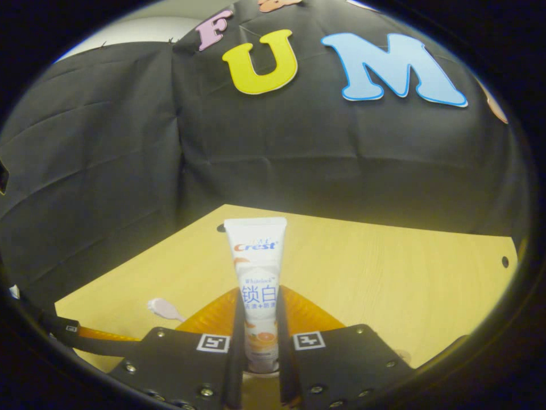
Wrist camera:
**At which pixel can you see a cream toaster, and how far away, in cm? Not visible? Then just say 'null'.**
null

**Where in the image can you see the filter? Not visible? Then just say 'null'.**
null

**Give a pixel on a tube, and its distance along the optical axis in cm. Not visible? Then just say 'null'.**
column 257, row 268, 12 centimeters

